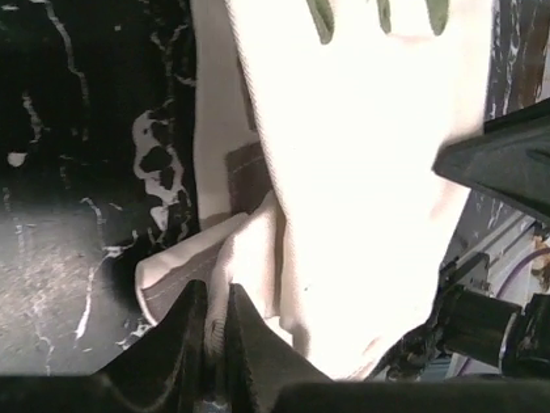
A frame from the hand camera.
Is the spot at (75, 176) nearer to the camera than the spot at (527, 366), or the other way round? spot at (75, 176)
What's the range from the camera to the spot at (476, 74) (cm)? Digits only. 22.0
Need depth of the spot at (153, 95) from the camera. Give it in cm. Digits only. 21.4
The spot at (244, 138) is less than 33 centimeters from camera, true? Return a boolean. true
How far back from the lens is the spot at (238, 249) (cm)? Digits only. 16.4
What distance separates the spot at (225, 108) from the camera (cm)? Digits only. 24.4
